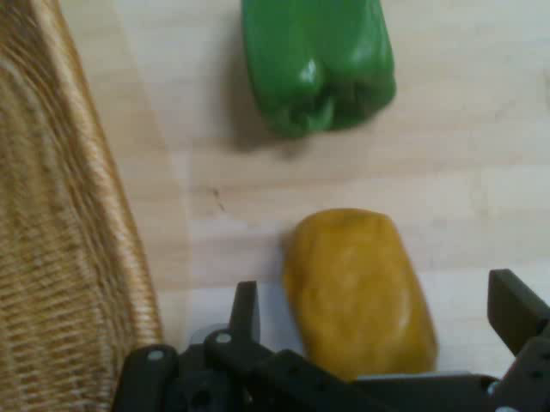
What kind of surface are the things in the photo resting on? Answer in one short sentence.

They are resting on a pale, wood-grained surface.

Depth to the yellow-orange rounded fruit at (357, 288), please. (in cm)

The yellow-orange rounded fruit at (357, 288) sits about 21.3cm away.

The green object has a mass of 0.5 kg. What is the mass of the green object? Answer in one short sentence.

The green object has a mass of 0.5 kg.

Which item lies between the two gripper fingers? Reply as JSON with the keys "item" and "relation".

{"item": "yellow-orange rounded object", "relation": "between the gripper fingers"}

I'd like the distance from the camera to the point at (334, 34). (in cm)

About 21.4cm.

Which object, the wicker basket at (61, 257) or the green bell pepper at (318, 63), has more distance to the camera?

My answer is the wicker basket.

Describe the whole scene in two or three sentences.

A glossy green bell pepper and a yellow-orange rounded object lie on a light wooden surface. Part of a woven basket is visible along the left side. Black gripper fingers reach in from the bottom and right, around the yellow-orange object.

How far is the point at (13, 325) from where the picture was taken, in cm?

Close to 26.4cm.

